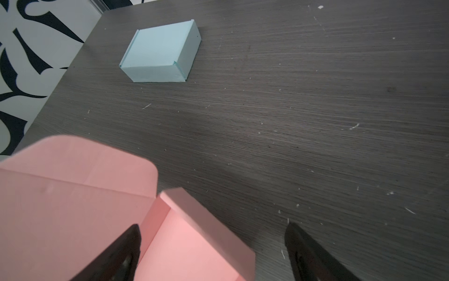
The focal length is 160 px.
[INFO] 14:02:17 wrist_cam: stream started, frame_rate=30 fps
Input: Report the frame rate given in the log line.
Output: 30 fps
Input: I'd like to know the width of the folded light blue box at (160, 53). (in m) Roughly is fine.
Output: approx. 0.12 m
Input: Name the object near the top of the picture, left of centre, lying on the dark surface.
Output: A closed light blue box
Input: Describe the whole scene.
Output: An open pink box sits at the lower left of a dark, wood-grained surface, with a small closed light blue box farther back. Dark gripper fingertips show at the bottom edge, and a white area with bold black markings is visible at the upper left. Small pale specks are scattered over the dark surface.
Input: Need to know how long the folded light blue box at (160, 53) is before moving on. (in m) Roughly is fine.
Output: approx. 0.17 m
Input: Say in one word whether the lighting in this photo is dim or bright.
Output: Dim
